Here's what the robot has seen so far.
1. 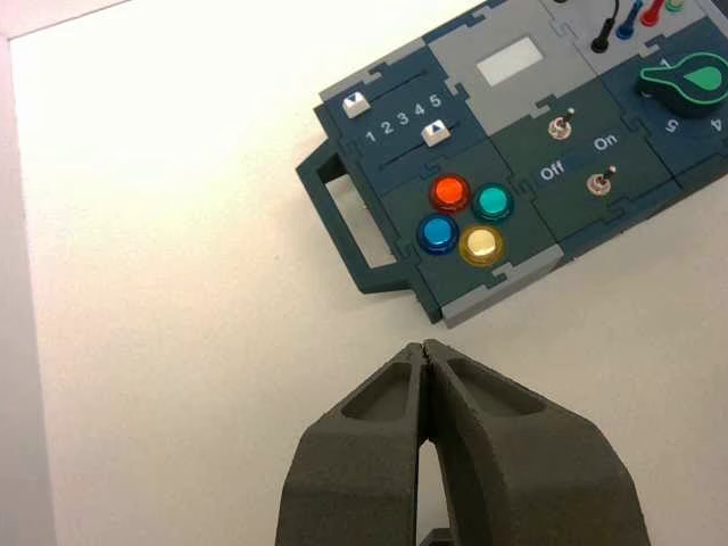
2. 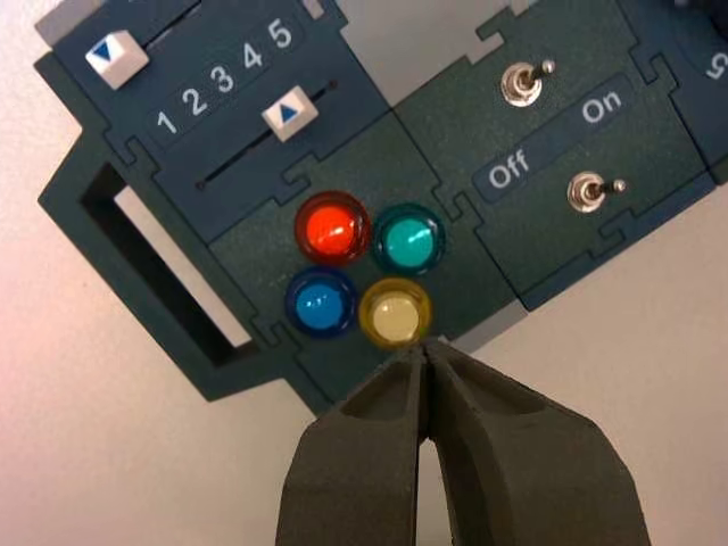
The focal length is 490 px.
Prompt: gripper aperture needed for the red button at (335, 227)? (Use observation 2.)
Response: Best guess: 32 mm.

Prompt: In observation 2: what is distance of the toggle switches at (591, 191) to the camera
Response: Maybe 206 mm.

